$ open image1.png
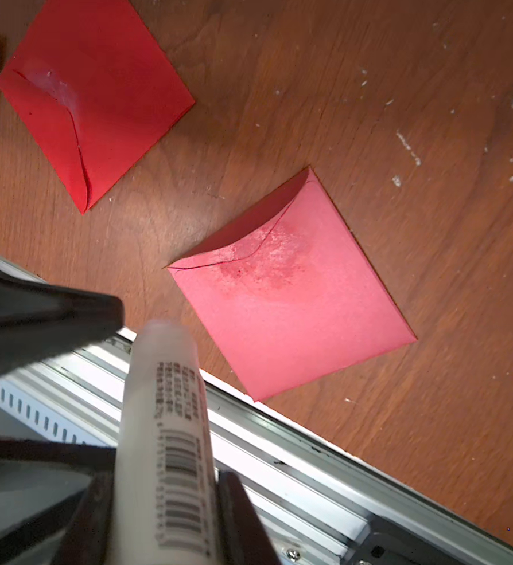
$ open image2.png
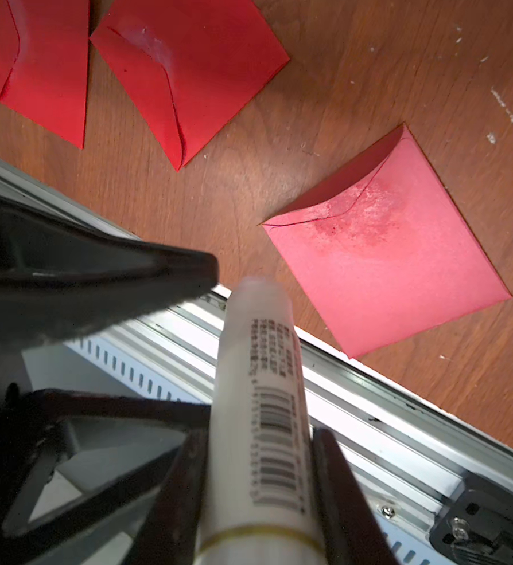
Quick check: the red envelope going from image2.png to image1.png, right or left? left
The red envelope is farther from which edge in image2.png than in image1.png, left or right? left
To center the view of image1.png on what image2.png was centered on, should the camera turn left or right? left
